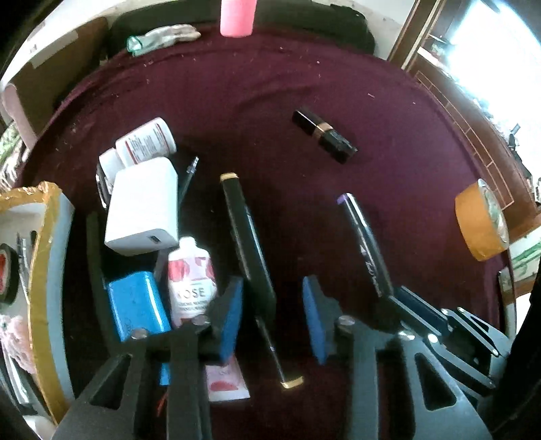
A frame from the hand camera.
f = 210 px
Camera-to-pixel [398, 302] range, in inches? Answer in a sentence.
It's about 4.3 in away.

I'd like the distance from the camera to pixel [326, 214]. Report lengths in inches. Answer in a sentence.
The camera is 6.1 in from pixel [326, 214].

How far does the camera sit from pixel [296, 237], in inches? Tell me briefly.
Maybe 5.7 in.

